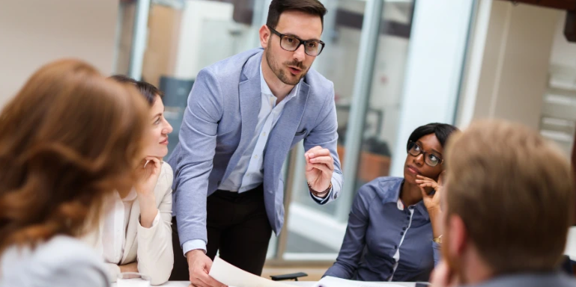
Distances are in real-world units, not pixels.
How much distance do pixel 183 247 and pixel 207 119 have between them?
56 cm

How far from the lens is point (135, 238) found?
90.6 inches

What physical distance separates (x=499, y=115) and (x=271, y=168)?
3.44m

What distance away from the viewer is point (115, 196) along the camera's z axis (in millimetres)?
2160

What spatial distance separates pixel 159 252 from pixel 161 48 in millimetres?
2370

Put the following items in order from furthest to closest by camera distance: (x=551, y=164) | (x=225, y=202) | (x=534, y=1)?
(x=534, y=1) > (x=225, y=202) > (x=551, y=164)

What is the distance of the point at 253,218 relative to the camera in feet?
9.21

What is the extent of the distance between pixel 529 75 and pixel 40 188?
5.19 m

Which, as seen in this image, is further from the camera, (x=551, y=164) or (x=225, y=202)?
(x=225, y=202)

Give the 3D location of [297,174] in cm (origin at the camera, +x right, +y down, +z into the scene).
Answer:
(9, 27, 520)

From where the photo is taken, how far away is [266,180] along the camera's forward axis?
8.89 ft

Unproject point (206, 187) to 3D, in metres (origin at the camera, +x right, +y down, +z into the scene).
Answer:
(-0.34, 0.18, 2.45)

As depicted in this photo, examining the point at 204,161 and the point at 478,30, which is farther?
the point at 478,30

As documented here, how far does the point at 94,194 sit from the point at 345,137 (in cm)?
429

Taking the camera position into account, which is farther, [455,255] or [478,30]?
[478,30]

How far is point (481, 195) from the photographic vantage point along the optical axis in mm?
1019

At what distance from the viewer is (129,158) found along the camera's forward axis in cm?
119

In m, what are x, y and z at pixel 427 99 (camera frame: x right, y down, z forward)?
(1.32, -0.42, 5.61)

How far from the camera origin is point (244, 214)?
9.08ft

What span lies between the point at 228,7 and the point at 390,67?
171cm

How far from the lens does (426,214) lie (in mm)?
2859

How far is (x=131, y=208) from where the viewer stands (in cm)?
232

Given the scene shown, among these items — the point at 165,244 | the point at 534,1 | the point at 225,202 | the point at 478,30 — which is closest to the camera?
the point at 165,244
